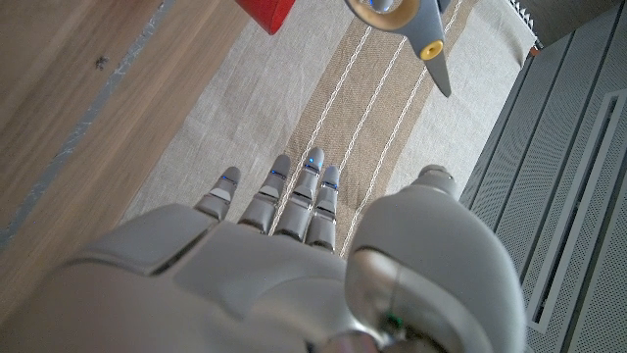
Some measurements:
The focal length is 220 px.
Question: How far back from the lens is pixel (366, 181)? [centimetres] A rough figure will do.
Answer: About 65 cm.

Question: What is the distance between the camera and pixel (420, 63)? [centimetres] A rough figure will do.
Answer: The depth is 69 cm.

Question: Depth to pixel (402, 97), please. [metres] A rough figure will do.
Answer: 0.67 m or so.

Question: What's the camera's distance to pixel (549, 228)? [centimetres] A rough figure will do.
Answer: Its depth is about 105 cm.

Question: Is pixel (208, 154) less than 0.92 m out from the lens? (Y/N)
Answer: Y

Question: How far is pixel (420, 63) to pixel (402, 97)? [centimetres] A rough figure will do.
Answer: 12 cm

